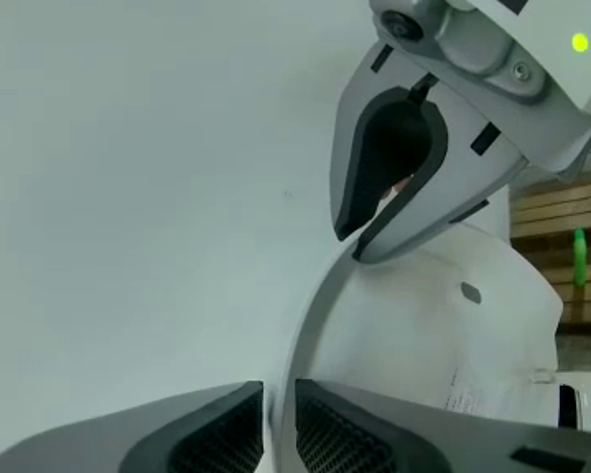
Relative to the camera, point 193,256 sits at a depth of 7 inches.
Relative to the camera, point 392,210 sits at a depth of 5 inches.
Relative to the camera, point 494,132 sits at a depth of 3 inches.
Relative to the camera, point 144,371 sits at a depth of 6 inches.
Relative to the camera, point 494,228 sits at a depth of 29 inches.
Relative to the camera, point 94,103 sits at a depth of 6 inches.
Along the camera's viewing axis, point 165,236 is 7 inches out.
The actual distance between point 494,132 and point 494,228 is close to 35 inches.
